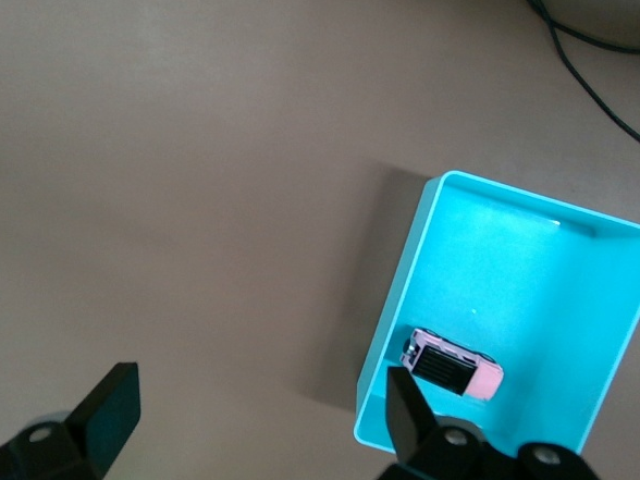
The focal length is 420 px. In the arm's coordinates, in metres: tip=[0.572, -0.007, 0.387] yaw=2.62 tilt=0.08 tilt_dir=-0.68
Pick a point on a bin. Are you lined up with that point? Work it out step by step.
Bin: pixel (401, 297)
Where the gripper would land: (307, 236)
Offset right in the image: about 0.104 m
Offset up in the image: about -0.055 m
Image right, in the arm's axes = (cos(yaw), sin(yaw)) = (cos(2.62), sin(2.62)) = (-0.867, 0.498)
Image up, in the arm's axes = (-sin(yaw), cos(yaw)) = (-0.498, -0.867)
Move = offset right * image right + offset up * image up = 0.104 * (-0.867, 0.498) + (-0.055) * (-0.498, -0.867) = (-0.063, 0.099) m
Target = tip + move = (0.572, -0.007) + (-0.063, 0.099) = (0.509, 0.092) m
Distance to move = sqrt((-0.063)^2 + 0.099^2) = 0.117 m
Lined up (within 0.02 m)? 0.117 >= 0.02, so no
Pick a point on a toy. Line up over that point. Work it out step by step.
Toy: pixel (454, 366)
Where the gripper would land: (307, 236)
Offset right in the image: about 0.179 m
Offset up in the image: about -0.155 m
Image right, in the arm's axes = (cos(yaw), sin(yaw)) = (cos(2.62), sin(2.62)) = (-0.867, 0.498)
Image up, in the arm's axes = (-sin(yaw), cos(yaw)) = (-0.498, -0.867)
Move = offset right * image right + offset up * image up = 0.179 * (-0.867, 0.498) + (-0.155) * (-0.498, -0.867) = (-0.078, 0.224) m
Target = tip + move = (0.572, -0.007) + (-0.078, 0.224) = (0.494, 0.217) m
Distance to move = sqrt((-0.078)^2 + 0.224^2) = 0.237 m
Lined up before moving (within 0.02 m)? 0.237 >= 0.02, so no
